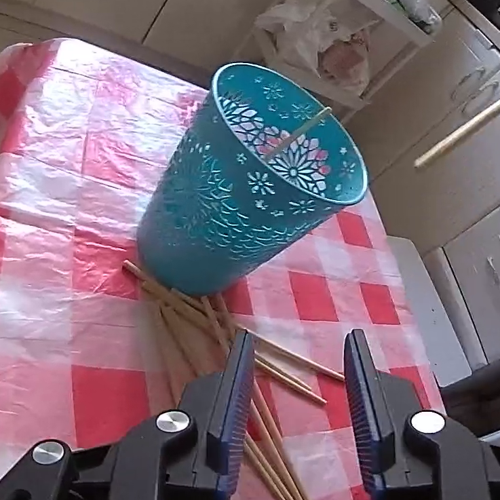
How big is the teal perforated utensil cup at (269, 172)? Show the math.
Real size ≈ 18.7 cm
Edge pixels: (206, 294), (310, 95)
Size in pixels = √((310 - 206)² + (294 - 95)²) = 225 px
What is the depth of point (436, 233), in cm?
109.7
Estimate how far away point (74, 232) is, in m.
0.30
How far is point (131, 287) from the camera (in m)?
0.31
